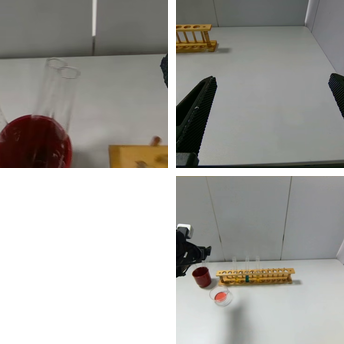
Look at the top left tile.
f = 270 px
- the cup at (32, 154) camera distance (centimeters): 32.3
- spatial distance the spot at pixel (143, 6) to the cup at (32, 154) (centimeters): 25.2
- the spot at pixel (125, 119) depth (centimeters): 39.2
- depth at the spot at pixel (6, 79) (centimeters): 43.1
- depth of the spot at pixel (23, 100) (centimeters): 40.9
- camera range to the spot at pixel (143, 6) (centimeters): 38.7
